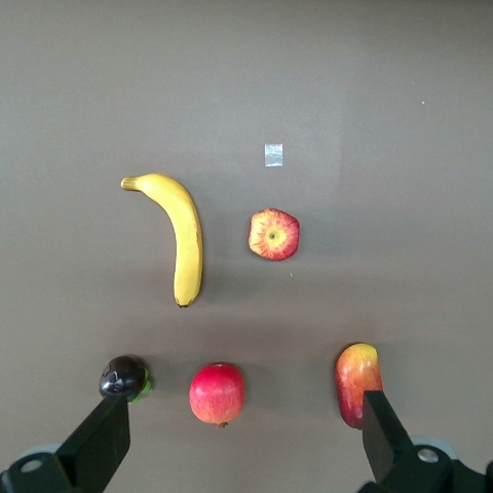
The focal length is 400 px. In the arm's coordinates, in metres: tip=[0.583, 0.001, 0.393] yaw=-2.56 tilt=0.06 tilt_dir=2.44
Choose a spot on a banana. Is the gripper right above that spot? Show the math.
Banana: pixel (161, 189)
Going straight down, the gripper lands at: (261, 255)
Error right in the picture ≈ -0.128 m
Error up in the picture ≈ 0.093 m
Picture right, in the arm's axes = (cos(yaw), sin(yaw)) = (cos(-2.56), sin(-2.56)) = (-0.836, -0.549)
Picture up, in the arm's axes = (-sin(yaw), cos(yaw)) = (0.549, -0.836)
Move = error right × picture right + error up × picture up = -0.128 × (-0.836, -0.549) + 0.093 × (0.549, -0.836) = (0.158, -0.007) m
New position = tip + move = (0.583, 0.001) + (0.158, -0.007) = (0.741, -0.006) m
Distance to move = √(0.158² + (-0.007)²) = 0.158 m
Lined up (within 0.02 m)? 0.158 ≥ 0.02, so no
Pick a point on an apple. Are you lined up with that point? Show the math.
Apple: pixel (273, 240)
Going straight down, the gripper lands at: (261, 255)
Error right in the picture ≈ 0.016 m
Error up in the picture ≈ 0.026 m
Picture right, in the arm's axes = (cos(yaw), sin(yaw)) = (cos(-2.56), sin(-2.56)) = (-0.836, -0.549)
Picture up, in the arm's axes = (-sin(yaw), cos(yaw)) = (0.549, -0.836)
Move = error right × picture right + error up × picture up = 0.016 × (-0.836, -0.549) + 0.026 × (0.549, -0.836) = (0.001, -0.031) m
New position = tip + move = (0.583, 0.001) + (0.001, -0.031) = (0.584, -0.030) m
Distance to move = √(0.001² + (-0.031)²) = 0.031 m
Lined up (within 0.02 m)? 0.031 ≥ 0.02, so no
